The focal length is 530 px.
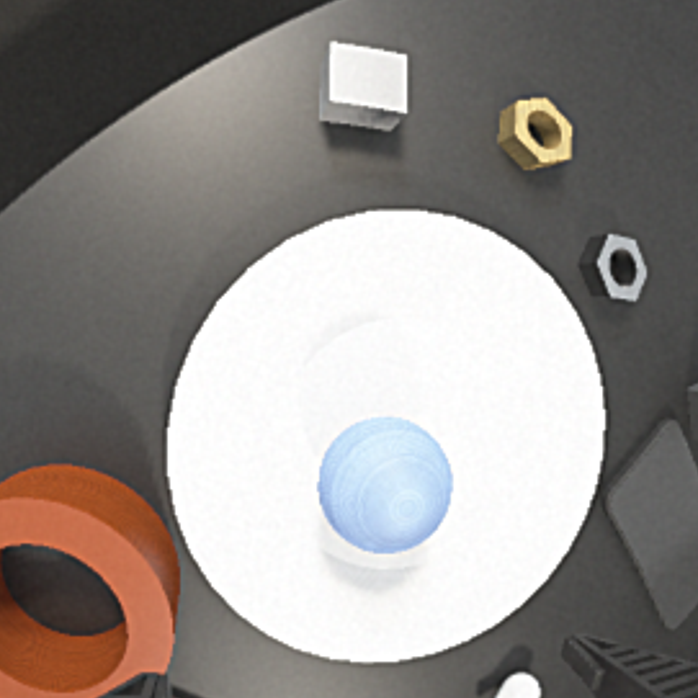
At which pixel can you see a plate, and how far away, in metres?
(392,351), 0.239 metres

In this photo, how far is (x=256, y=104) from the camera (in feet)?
0.734

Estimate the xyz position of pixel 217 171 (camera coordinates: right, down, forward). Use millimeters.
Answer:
(-54, -81, 221)

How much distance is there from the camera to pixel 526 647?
277mm

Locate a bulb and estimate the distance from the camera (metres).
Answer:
(513, 696), 0.255 metres

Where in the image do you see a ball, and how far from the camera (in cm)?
[385,485], 18.4 cm

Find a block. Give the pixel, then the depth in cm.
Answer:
(361, 86), 21.1 cm

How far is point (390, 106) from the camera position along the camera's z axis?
21.4 centimetres

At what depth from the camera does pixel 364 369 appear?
0.237 m

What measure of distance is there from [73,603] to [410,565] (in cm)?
17.5

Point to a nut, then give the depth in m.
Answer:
(624, 269), 0.265 m

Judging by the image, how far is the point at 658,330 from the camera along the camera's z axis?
0.927 ft

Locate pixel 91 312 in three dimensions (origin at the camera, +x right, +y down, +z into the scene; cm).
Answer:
(-11.0, -2.0, 21.1)

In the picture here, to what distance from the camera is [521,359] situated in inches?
9.85

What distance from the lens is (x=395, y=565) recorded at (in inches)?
9.70

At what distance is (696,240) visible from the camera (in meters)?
0.288
